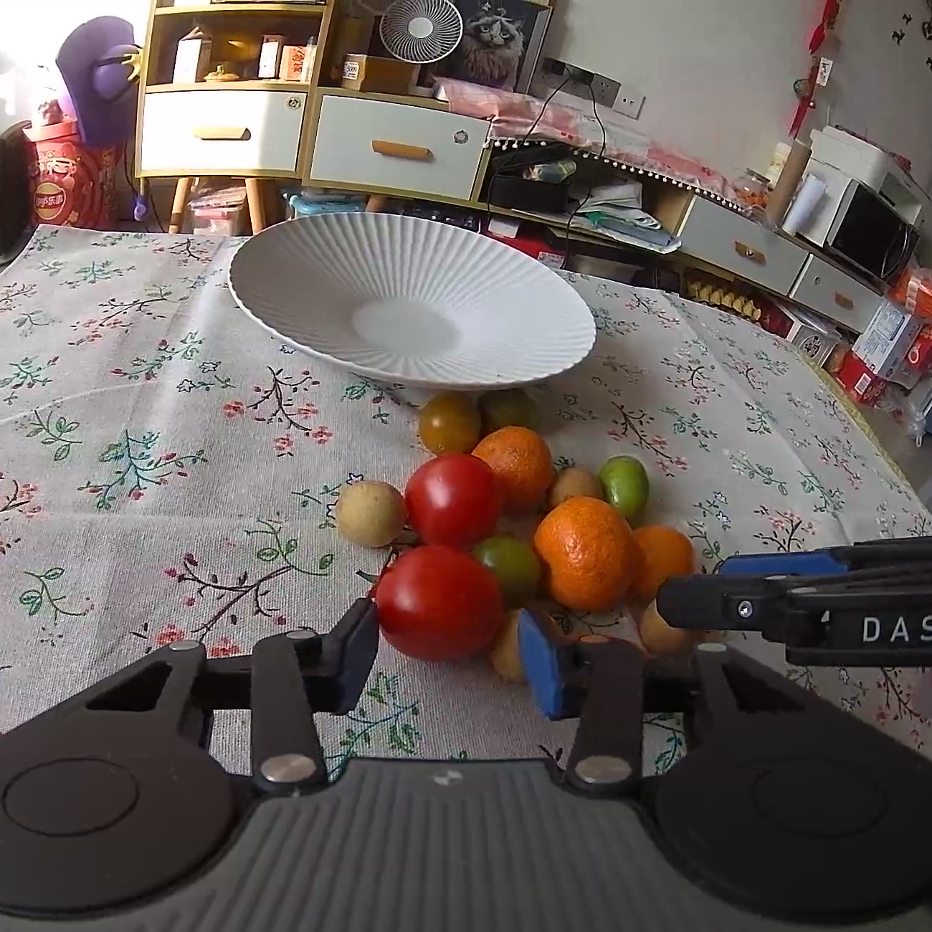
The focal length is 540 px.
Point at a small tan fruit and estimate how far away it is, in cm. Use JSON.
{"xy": [369, 509], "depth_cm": 18.9}
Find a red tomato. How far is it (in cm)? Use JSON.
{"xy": [441, 606], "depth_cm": 15.7}
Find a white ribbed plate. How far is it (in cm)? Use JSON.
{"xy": [381, 296], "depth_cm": 32.5}
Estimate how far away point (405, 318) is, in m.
0.32
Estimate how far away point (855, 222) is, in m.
1.08
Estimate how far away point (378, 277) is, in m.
0.33
